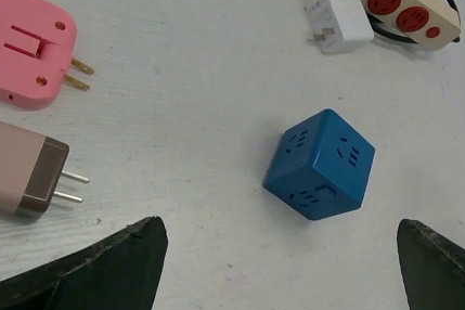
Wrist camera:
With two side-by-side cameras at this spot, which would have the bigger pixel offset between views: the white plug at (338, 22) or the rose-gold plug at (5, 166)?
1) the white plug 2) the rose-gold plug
2)
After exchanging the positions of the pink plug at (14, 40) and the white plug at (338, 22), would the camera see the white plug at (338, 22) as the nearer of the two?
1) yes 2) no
1)
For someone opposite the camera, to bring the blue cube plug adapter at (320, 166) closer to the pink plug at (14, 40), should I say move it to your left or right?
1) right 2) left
1)
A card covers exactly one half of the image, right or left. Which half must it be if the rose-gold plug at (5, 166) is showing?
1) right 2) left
1)
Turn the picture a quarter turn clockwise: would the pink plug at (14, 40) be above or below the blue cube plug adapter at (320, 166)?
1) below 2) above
2)
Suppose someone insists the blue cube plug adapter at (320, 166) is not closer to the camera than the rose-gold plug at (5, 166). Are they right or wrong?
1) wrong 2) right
2)
